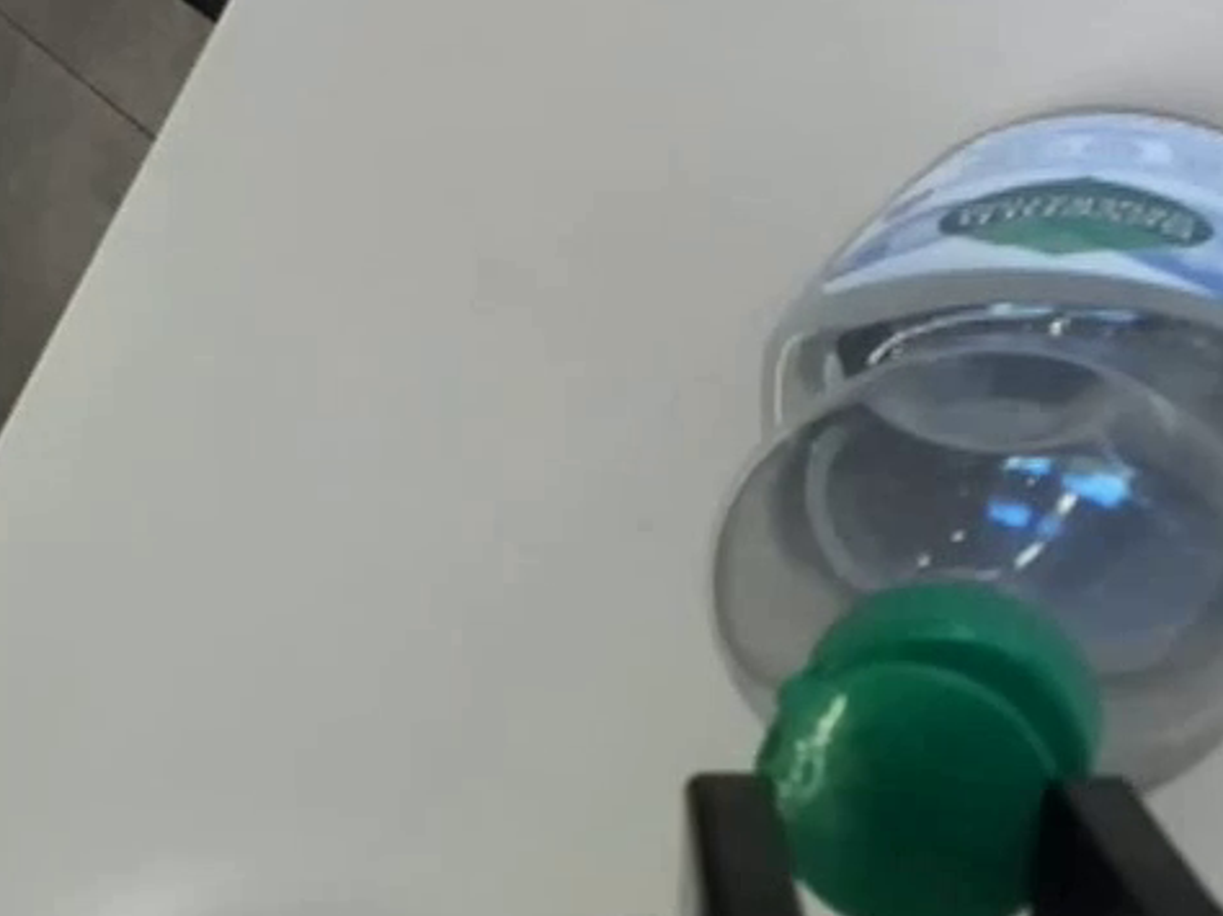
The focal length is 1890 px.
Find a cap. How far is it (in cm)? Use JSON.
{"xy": [927, 731], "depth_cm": 17.3}
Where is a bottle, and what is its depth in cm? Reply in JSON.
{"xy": [1066, 375], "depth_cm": 22.2}
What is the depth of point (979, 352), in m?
0.226
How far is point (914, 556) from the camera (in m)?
0.207
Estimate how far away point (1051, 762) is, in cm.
17.5
